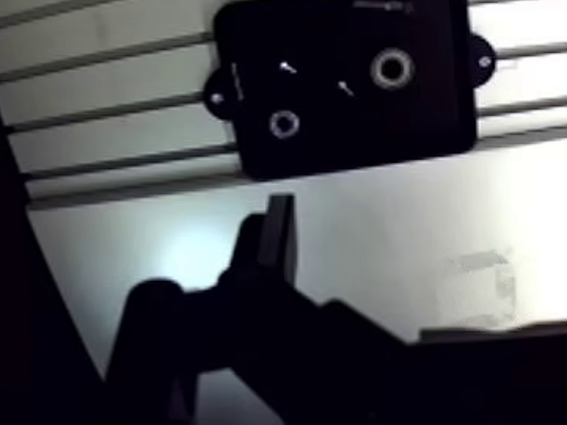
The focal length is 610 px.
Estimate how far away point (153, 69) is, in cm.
49.1
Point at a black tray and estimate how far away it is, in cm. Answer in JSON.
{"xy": [437, 126], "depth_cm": 50.0}
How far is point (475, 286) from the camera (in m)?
0.576
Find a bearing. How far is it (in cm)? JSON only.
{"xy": [393, 71], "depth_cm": 48.3}
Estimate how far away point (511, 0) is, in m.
0.477
